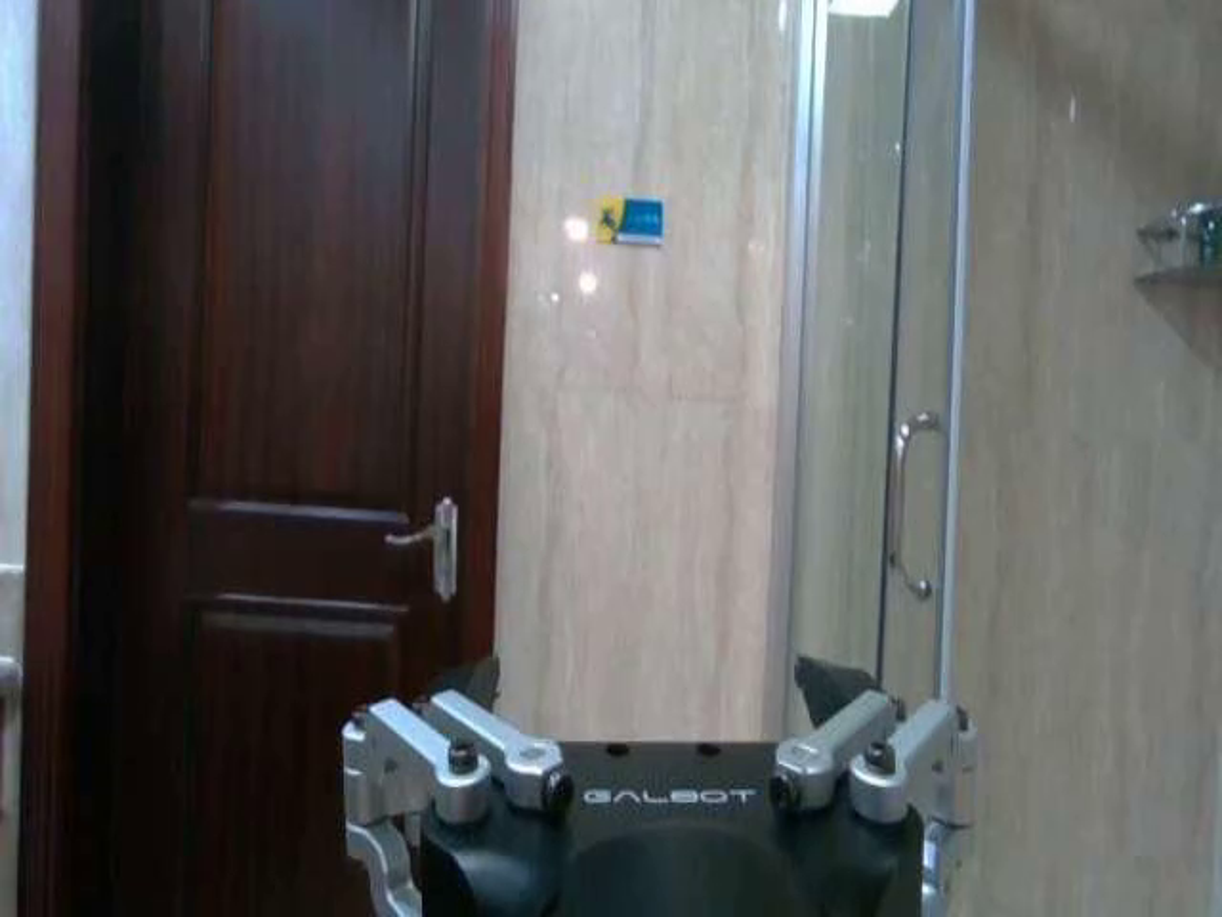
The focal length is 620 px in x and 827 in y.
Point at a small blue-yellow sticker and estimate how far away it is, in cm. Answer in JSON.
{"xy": [631, 220], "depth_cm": 112.2}
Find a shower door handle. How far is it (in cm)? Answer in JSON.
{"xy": [927, 421], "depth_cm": 70.4}
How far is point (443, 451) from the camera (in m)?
1.203
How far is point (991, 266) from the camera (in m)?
1.162
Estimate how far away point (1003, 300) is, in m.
1.164
